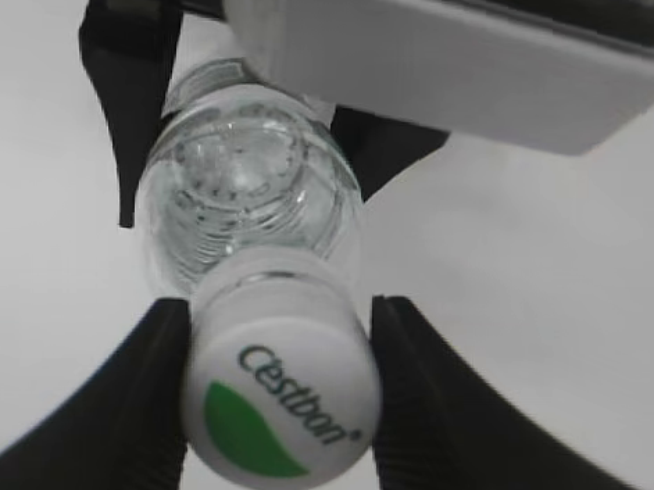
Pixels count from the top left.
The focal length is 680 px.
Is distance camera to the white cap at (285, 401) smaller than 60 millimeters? No.
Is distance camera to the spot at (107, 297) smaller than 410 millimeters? Yes.
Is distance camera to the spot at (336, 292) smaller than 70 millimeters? No.
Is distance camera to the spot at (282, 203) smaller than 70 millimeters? No.
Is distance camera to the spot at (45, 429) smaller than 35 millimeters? No.
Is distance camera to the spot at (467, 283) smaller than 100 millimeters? No.
